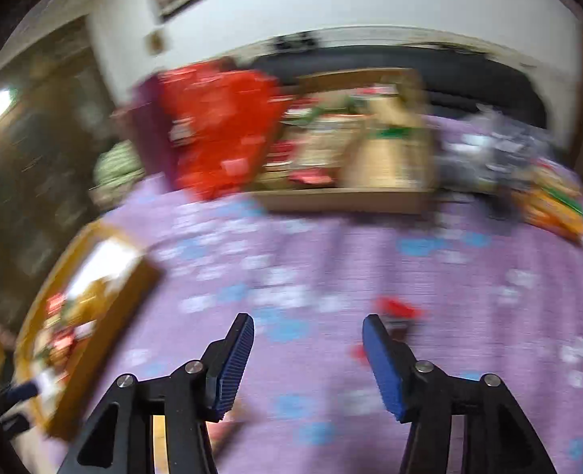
Given the point at (320, 250) and the point at (178, 114), return the one farther from the camera. Answer: point at (178, 114)
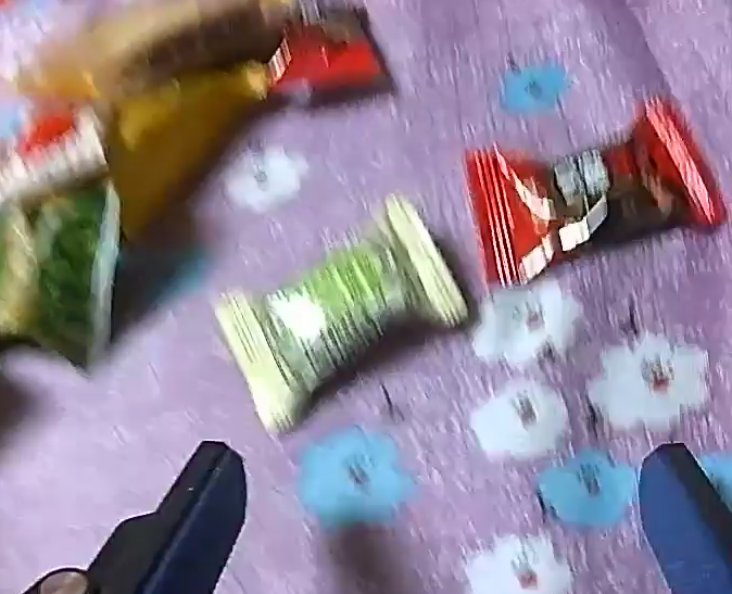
Given the point at (451, 407) and the point at (171, 365), return the one farther from the camera. Answer: point at (171, 365)
